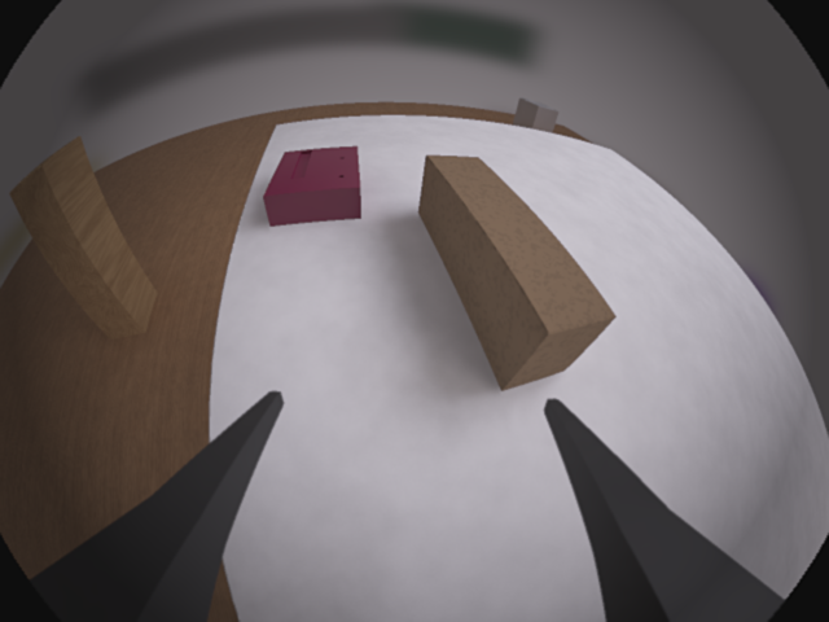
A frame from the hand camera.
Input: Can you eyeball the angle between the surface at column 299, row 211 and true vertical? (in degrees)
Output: 0 degrees.
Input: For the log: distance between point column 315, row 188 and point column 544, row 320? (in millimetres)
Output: 213 mm.
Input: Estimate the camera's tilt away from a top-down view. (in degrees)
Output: 39 degrees.
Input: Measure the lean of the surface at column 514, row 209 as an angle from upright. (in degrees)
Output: 90 degrees.
